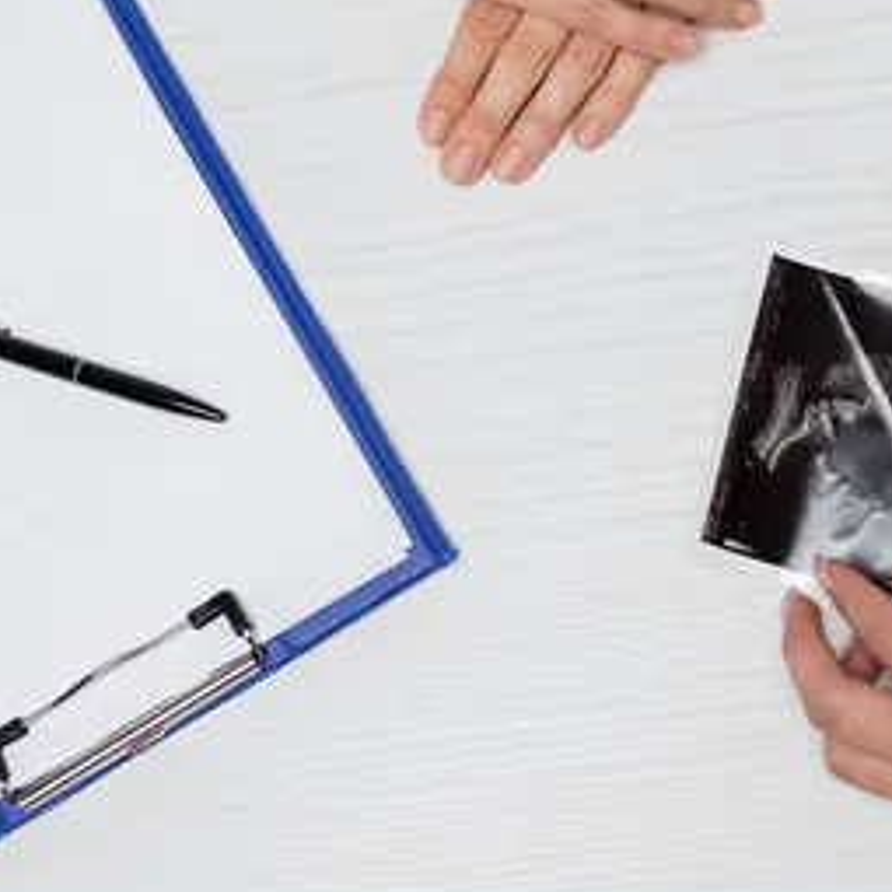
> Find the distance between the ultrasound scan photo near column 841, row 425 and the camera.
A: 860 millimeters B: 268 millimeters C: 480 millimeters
A
